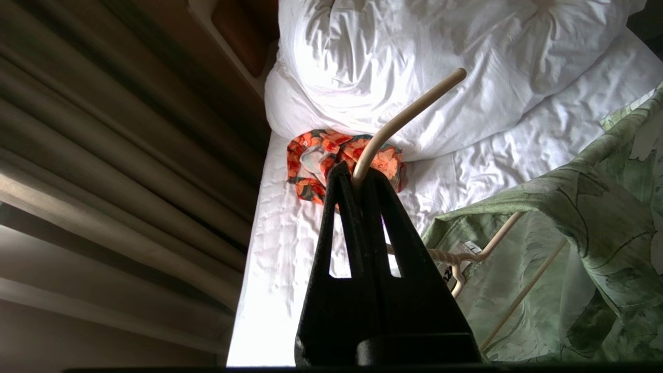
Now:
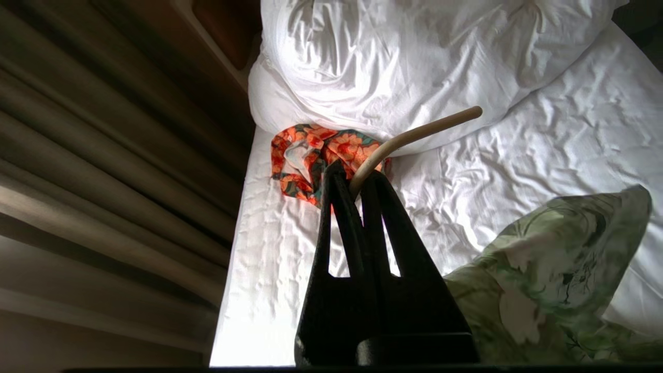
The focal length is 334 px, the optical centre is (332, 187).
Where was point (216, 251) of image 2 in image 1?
[231, 254]
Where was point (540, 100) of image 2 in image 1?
[554, 106]
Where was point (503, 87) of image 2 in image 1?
[517, 93]
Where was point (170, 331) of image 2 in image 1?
[185, 332]
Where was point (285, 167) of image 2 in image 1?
[300, 171]
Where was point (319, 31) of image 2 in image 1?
[336, 39]
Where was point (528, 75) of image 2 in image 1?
[542, 81]
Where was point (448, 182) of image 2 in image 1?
[463, 186]
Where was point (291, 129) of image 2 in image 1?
[307, 135]
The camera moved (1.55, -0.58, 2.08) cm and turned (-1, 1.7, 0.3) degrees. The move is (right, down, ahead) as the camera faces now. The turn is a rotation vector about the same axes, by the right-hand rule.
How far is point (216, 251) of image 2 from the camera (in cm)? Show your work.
In image 1: (231, 254)
Lens distortion: small
Without the rotation = (231, 254) rotated by (1, -1.7, -0.3) degrees = (221, 249)
Shift in x = 221 - 216 = 5 px, too small to triangulate
Estimated depth ≈ 166.8 cm
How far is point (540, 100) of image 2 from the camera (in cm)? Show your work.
In image 1: (554, 106)
Lens distortion: small
Without the rotation = (554, 106) rotated by (1, -1.7, -0.3) degrees = (540, 100)
Shift in x = 540 - 540 = 0 px, too small to triangulate
Estimated depth ≈ 79.9 cm
